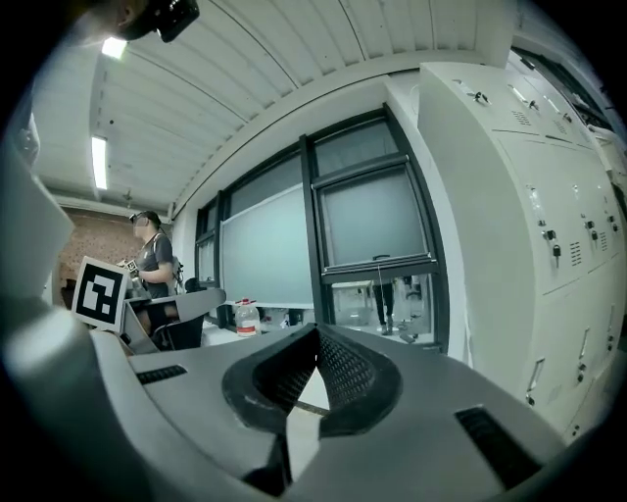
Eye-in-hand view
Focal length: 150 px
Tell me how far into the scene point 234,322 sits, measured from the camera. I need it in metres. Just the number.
1.82
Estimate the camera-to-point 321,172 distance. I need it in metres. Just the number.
1.43
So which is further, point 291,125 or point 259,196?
point 259,196
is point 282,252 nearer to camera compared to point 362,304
nope
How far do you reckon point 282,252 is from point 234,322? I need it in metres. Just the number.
1.33
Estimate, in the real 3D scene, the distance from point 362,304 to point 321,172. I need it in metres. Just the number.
1.34
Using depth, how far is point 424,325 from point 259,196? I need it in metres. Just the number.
2.24
